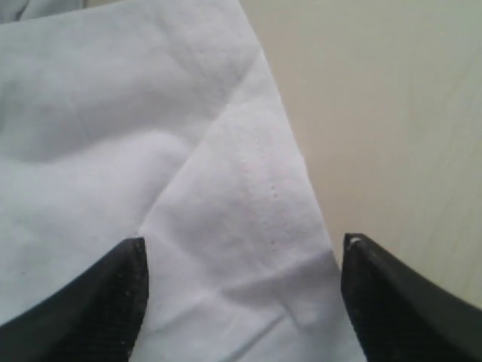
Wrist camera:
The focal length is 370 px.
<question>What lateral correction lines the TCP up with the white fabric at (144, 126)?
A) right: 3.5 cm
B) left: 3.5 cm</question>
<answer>B</answer>
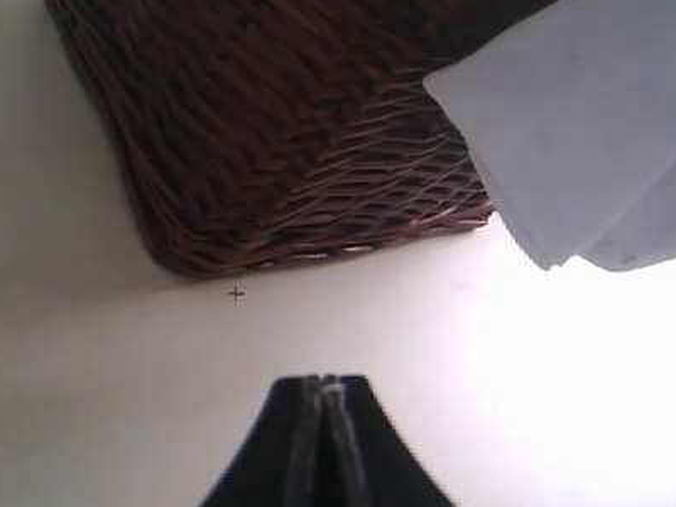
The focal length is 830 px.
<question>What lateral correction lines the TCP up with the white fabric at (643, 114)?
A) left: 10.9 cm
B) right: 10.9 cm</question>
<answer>B</answer>
